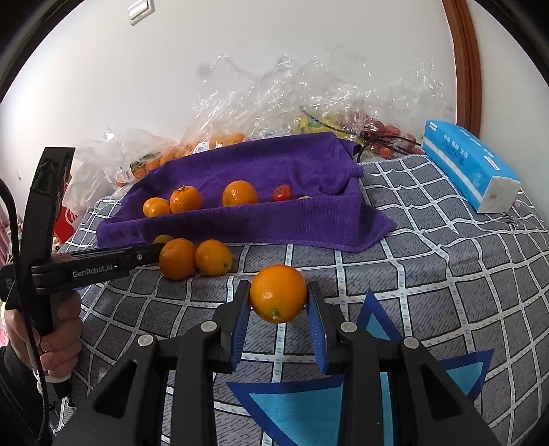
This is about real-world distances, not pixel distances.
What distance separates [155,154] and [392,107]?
0.534m

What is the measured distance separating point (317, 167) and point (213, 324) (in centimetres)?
26.9

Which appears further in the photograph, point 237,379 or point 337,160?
point 337,160

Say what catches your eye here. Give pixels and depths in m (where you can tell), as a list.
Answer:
- blue tissue pack (470, 165)
- big orange (177, 259): 0.175 m

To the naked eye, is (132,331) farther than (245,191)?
No

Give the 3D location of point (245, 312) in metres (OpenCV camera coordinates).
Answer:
(-0.016, 0.038, 0.096)

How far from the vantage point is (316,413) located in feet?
0.275

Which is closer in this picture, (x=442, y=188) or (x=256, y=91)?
(x=442, y=188)

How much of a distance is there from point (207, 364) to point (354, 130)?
371mm

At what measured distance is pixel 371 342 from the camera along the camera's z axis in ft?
0.218

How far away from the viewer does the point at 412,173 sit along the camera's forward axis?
0.241 metres

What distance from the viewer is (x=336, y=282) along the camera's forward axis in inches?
5.49

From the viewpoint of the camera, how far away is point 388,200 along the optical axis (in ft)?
0.698

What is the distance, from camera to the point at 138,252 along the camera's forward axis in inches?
6.13

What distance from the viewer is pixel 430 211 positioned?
188 mm

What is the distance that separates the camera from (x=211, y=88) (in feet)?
1.167

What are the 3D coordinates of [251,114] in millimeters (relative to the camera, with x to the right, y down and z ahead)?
(-55, -248, 387)

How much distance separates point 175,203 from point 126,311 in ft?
0.458
